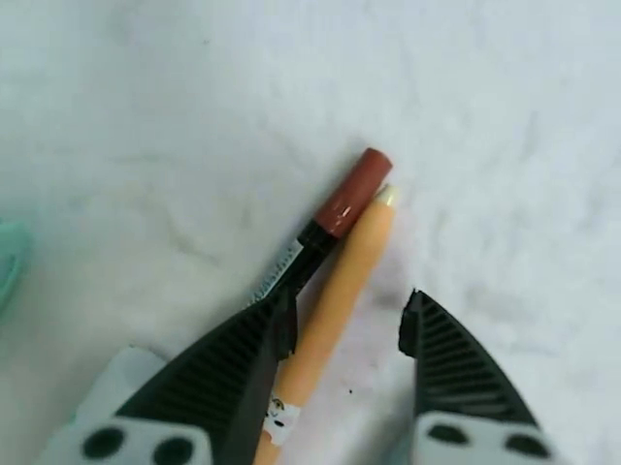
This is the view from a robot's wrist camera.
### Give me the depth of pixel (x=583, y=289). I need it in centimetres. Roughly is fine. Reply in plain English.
The estimated depth of pixel (x=583, y=289) from the camera is 13 centimetres.

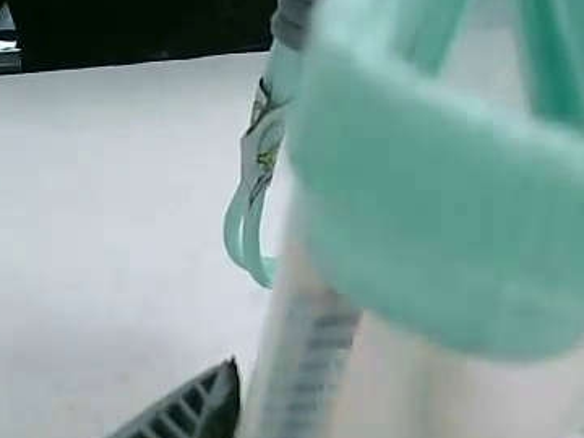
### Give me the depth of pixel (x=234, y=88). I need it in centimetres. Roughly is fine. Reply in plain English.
The estimated depth of pixel (x=234, y=88) from the camera is 43 centimetres.

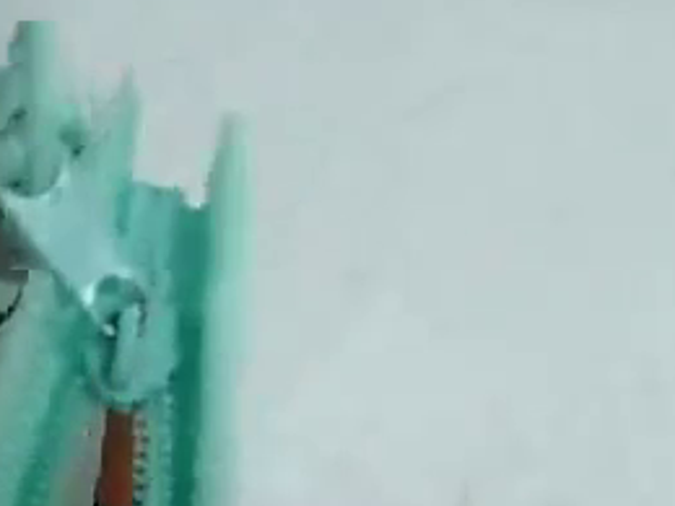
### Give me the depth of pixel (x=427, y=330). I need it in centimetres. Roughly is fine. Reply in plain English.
The estimated depth of pixel (x=427, y=330) from the camera is 33 centimetres.

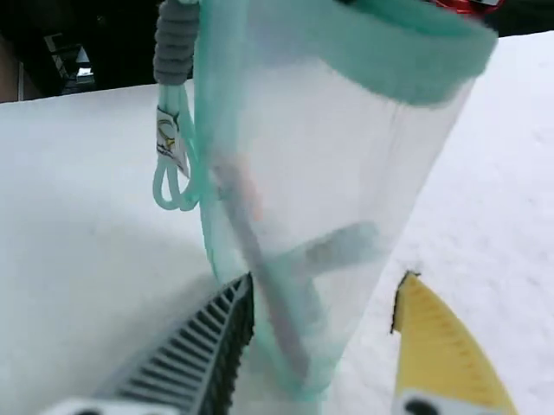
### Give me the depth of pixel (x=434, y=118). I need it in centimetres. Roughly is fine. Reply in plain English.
The estimated depth of pixel (x=434, y=118) from the camera is 39 centimetres.

